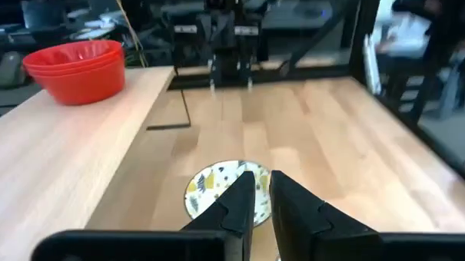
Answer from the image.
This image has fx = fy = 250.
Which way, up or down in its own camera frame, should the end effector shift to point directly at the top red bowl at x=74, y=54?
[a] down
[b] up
[b]

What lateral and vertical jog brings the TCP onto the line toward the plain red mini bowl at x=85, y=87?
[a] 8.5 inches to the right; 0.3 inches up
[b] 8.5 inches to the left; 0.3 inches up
[b]

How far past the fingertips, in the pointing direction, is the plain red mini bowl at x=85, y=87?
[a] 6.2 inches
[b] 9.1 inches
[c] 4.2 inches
[b]

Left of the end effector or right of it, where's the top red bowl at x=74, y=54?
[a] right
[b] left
[b]

